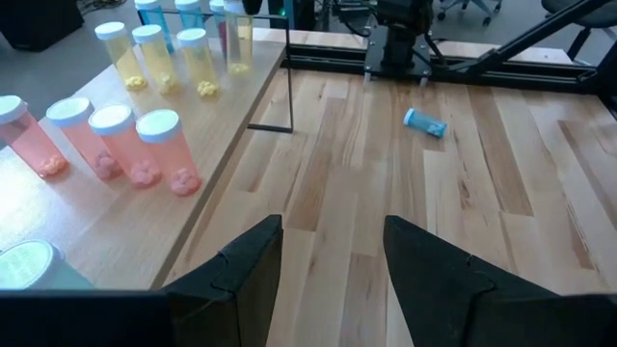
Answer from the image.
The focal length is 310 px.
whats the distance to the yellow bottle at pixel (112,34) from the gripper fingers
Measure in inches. 12.2 in.
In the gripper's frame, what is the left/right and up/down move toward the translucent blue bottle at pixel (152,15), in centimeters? Left by 18.8 cm, up by 10.6 cm.
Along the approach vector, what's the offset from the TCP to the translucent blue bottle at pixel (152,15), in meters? 0.290 m.
